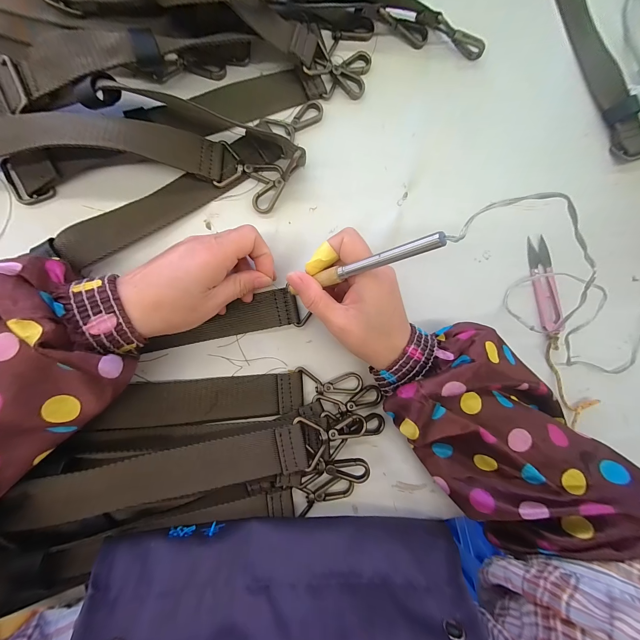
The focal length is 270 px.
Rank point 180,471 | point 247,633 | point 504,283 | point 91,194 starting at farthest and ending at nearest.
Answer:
point 504,283 > point 91,194 > point 180,471 > point 247,633

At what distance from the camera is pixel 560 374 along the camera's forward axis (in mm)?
277

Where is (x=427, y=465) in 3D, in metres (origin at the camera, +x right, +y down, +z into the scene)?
(0.097, 0.131, 0.243)

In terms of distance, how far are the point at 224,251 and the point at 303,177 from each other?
126 millimetres

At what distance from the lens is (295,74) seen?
0.871 feet

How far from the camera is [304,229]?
26.4cm

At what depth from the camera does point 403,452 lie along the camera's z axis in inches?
10.07

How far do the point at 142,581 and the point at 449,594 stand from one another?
204 millimetres

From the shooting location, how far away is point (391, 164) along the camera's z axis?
0.278m

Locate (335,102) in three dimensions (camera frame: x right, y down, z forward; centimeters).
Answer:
(1.6, -21.9, 27.2)

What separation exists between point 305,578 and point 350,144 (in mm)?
370

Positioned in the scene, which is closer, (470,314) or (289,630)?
(289,630)

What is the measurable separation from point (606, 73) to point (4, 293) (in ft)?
1.894

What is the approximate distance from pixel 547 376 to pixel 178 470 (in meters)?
0.359

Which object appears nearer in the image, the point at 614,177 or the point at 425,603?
the point at 425,603

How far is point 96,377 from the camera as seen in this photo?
0.165 meters

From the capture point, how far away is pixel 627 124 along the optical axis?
0.305m

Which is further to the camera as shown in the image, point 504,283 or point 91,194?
point 504,283

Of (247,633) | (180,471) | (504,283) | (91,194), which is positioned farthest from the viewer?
(504,283)

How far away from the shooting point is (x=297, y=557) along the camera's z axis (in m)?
0.198

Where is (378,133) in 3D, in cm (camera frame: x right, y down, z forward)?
(6.1, -19.3, 27.8)

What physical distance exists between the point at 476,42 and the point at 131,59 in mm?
327

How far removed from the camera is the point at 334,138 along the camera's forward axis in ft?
0.886
